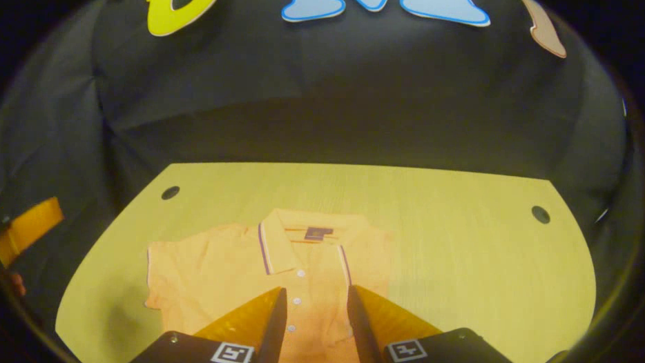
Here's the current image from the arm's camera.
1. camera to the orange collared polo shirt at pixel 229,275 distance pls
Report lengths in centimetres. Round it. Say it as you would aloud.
twenty-six centimetres
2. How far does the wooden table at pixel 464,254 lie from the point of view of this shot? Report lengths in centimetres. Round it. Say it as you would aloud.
twenty-six centimetres
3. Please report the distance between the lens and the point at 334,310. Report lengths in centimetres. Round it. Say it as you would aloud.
twenty-one centimetres
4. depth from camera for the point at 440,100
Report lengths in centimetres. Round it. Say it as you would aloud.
thirty-five centimetres
